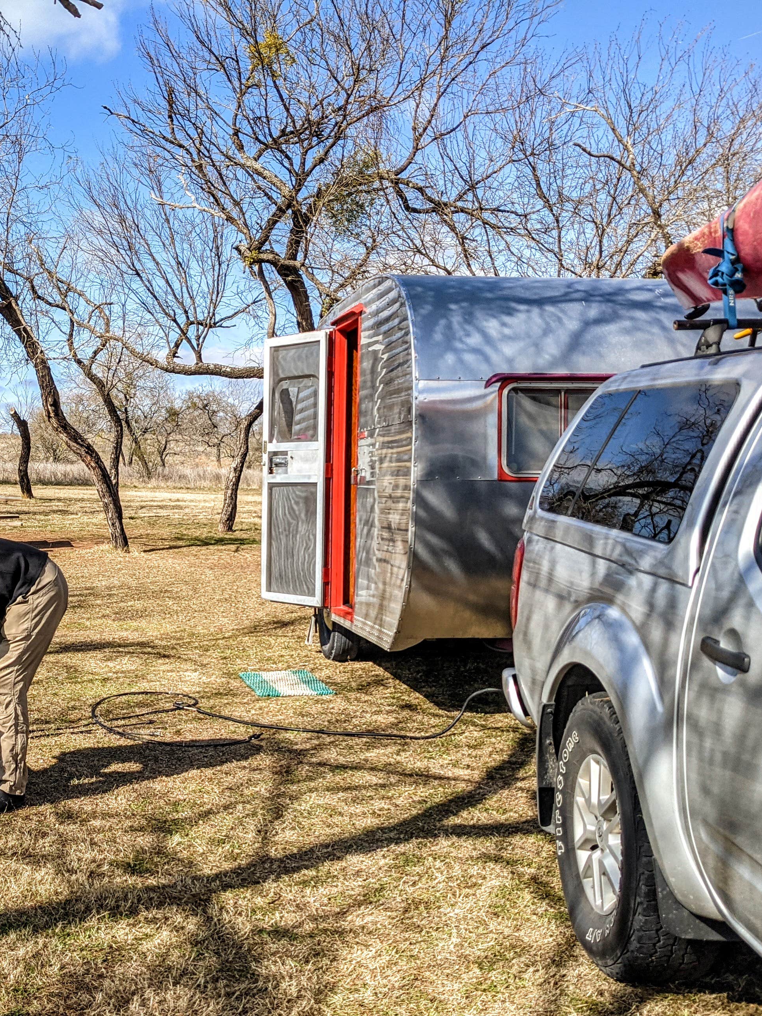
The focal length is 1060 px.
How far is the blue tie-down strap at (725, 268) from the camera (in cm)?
376.6
